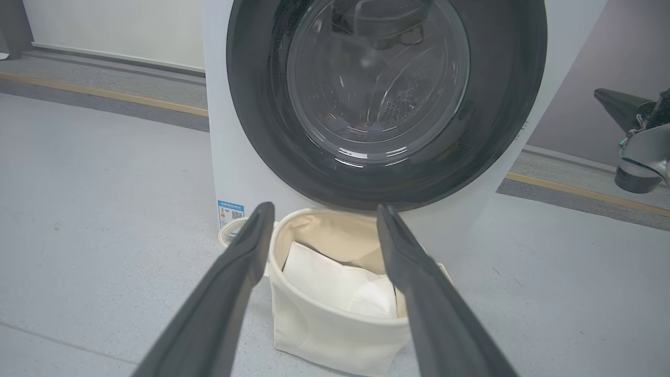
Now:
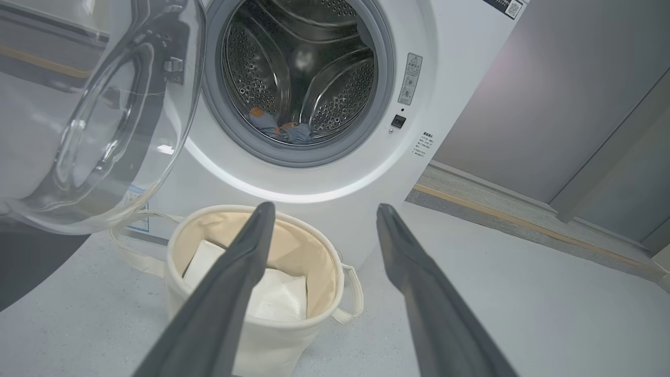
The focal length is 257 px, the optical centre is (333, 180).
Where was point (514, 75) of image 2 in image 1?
[609, 32]
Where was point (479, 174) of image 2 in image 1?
[575, 153]
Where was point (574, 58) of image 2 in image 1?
out of view
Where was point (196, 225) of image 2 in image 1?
[288, 228]
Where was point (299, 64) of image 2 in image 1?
[364, 63]
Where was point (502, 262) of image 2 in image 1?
[615, 254]
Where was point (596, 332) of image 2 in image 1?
out of view
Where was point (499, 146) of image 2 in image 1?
[598, 118]
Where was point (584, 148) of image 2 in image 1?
out of view
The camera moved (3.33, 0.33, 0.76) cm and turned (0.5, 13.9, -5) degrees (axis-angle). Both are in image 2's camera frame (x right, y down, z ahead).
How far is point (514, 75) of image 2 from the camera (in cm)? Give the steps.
Match in image 1: (609, 32)
Lens distortion: too large to triangulate
Estimated depth: about 131.2 cm
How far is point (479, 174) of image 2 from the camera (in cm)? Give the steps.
Match in image 1: (575, 153)
Lens distortion: too large to triangulate
Estimated depth: about 162.5 cm
